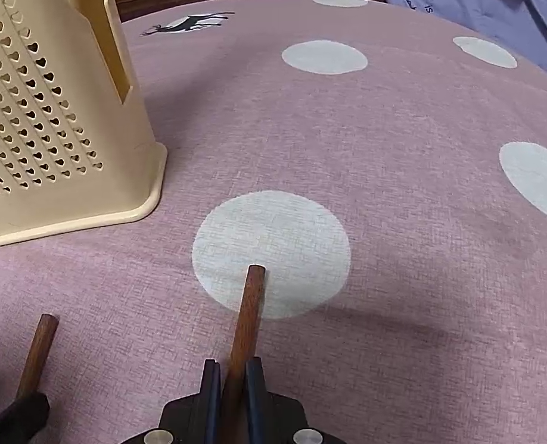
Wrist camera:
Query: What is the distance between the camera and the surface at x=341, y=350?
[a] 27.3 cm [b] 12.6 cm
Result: b
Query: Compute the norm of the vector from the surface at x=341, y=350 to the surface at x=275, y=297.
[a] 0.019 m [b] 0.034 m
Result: b
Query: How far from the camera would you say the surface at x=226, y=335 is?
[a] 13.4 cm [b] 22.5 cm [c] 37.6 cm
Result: a
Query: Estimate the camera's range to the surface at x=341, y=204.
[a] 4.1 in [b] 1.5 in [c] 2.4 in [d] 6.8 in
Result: d
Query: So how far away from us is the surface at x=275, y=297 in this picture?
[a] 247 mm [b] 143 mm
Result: b
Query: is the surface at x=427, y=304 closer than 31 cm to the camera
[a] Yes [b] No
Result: a
